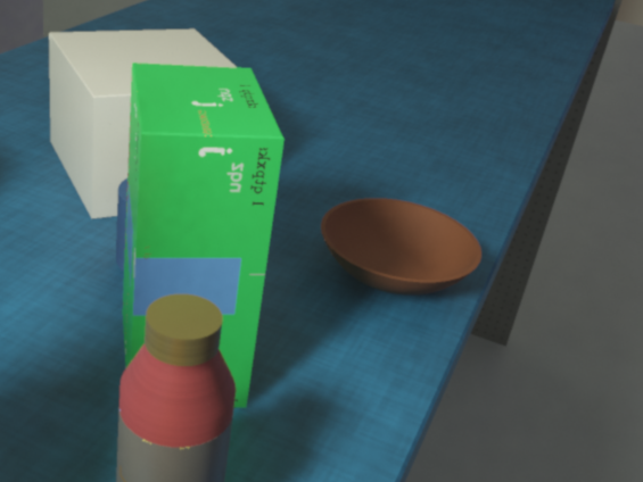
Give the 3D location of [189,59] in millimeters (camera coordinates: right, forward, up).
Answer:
(-101, 639, 139)

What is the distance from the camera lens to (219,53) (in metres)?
0.66

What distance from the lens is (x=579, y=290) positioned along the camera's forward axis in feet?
6.88

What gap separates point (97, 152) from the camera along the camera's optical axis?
57.5 cm

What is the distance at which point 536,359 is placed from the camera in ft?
5.98

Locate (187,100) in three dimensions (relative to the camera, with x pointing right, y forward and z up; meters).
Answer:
(-0.064, 0.396, 0.067)

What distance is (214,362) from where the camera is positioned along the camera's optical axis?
0.33 meters

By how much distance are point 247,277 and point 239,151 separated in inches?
2.71

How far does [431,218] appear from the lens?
62.6 centimetres

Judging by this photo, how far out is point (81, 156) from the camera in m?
0.60

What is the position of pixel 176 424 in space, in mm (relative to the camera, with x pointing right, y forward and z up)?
(-56, 324, -71)

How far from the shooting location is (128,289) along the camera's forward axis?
1.479ft

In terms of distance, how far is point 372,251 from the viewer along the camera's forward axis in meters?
0.61
